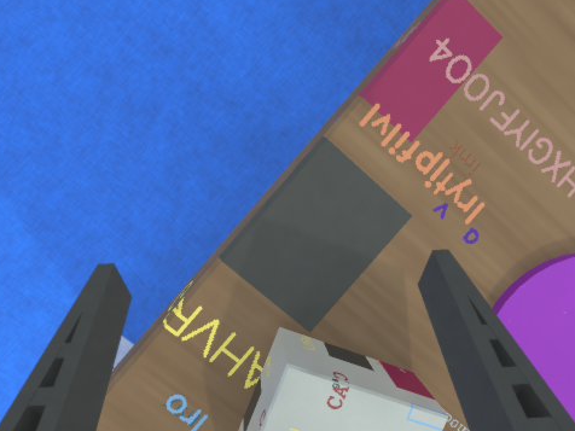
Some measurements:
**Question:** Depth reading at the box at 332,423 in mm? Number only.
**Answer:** 122

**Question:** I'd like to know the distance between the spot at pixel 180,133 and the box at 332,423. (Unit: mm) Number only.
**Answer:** 895

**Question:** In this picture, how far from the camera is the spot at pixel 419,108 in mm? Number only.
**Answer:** 139

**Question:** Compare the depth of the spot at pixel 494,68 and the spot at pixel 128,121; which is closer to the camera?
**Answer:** spot at pixel 494,68

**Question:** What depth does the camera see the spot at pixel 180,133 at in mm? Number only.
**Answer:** 924

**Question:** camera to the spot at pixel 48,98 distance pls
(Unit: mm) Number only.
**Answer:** 875

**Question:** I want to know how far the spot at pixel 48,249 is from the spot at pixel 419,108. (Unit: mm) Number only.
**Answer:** 1035

